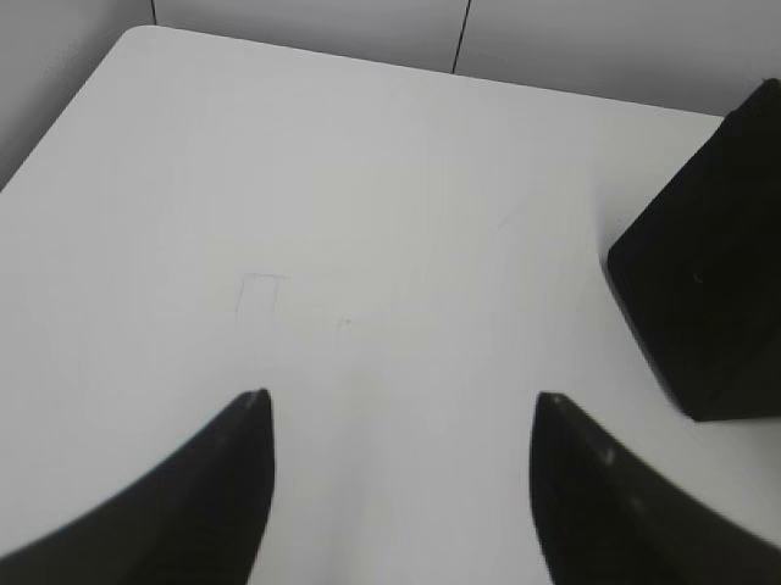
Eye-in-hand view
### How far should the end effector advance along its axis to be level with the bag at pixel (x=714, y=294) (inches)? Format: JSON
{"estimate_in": 10.0}

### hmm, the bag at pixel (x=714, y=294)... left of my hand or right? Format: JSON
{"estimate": "right"}

